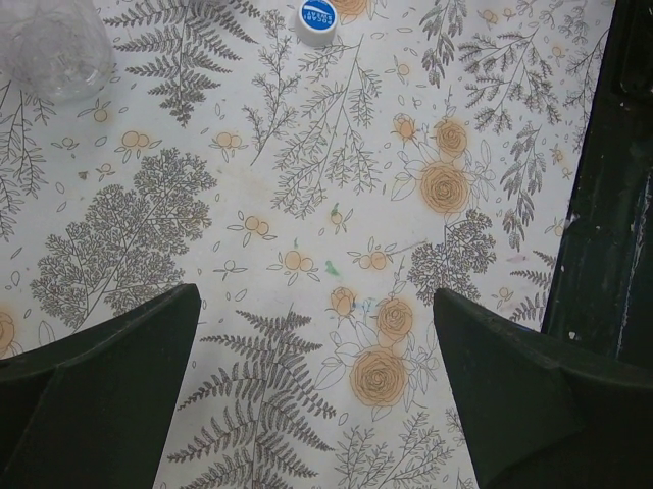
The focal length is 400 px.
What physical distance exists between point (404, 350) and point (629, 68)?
326 mm

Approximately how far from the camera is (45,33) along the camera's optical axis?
0.258 metres

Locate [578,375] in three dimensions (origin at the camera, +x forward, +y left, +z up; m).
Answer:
(0.070, -0.046, -0.022)

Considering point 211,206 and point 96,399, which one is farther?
point 211,206

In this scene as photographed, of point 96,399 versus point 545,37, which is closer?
point 96,399

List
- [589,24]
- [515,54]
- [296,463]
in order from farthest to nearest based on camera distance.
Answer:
[589,24] > [515,54] > [296,463]

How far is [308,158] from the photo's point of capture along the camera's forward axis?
0.283 meters

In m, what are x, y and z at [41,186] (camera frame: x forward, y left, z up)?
(0.245, 0.172, 0.038)

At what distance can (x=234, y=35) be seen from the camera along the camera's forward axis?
285 mm

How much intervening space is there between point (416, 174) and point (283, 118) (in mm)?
106

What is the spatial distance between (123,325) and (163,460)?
0.182 metres

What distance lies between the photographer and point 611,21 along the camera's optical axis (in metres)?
0.362

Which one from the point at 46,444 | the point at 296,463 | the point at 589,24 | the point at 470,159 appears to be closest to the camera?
the point at 46,444

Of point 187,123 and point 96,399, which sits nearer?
point 96,399

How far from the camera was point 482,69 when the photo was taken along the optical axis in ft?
1.066

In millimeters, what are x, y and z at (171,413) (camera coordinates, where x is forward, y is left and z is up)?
(124, 46, -52)

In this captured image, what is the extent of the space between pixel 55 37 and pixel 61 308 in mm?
177

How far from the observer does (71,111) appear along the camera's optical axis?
25.5 cm

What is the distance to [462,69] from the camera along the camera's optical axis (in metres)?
0.321

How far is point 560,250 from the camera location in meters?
0.319

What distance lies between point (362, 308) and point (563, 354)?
0.638ft

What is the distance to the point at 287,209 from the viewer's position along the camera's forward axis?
275 mm

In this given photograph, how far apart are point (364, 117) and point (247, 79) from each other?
8.9 centimetres
